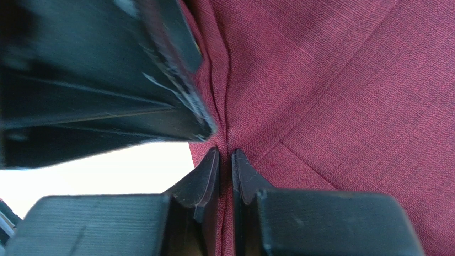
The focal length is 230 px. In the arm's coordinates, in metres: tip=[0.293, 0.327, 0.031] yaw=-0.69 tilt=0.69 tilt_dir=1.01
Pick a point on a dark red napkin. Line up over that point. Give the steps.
Dark red napkin: at (326, 75)
Going straight down, the gripper lands at: (224, 151)
Gap right in the picture ≈ 0.062 m
Gap up in the picture ≈ 0.049 m
Picture right, in the arm's axes = (cos(yaw), sin(yaw)) = (cos(-0.69), sin(-0.69)) = (0.771, -0.637)
Picture up, in the arm's axes = (-sin(yaw), cos(yaw)) = (0.637, 0.771)
Move = gap right * picture right + gap up * picture up = 0.062 * (0.771, -0.637) + 0.049 * (0.637, 0.771) = (0.079, -0.002) m
Target = tip + move = (0.293, 0.327) + (0.079, -0.002) = (0.372, 0.325) m
Distance to move = sqrt(0.079^2 + (-0.002)^2) = 0.079 m
Already lined up (within 0.02 m)? 0.079 >= 0.02, so no
